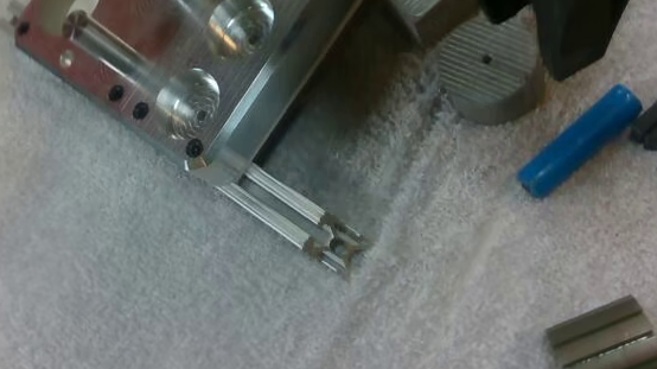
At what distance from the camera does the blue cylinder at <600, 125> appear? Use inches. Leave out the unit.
13.8

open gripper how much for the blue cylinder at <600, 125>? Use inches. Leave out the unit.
0.7

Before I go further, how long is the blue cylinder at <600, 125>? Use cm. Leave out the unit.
6.7

